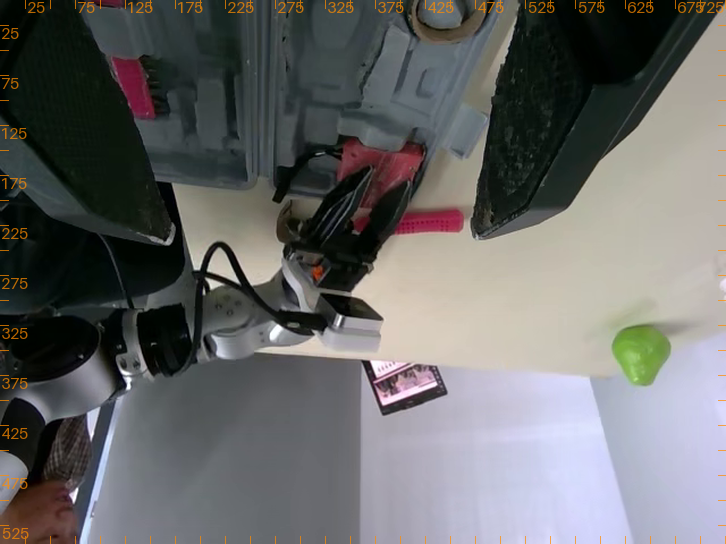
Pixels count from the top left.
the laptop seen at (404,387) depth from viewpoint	1049 mm
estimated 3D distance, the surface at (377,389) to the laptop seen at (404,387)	89 mm
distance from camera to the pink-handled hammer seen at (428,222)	400 mm
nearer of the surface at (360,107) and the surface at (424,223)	The surface at (360,107)
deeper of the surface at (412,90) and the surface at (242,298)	The surface at (242,298)
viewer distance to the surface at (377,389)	1110 mm
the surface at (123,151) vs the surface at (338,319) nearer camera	The surface at (123,151)
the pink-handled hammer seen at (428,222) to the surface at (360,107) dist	142 mm
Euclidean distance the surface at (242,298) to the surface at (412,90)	201 mm
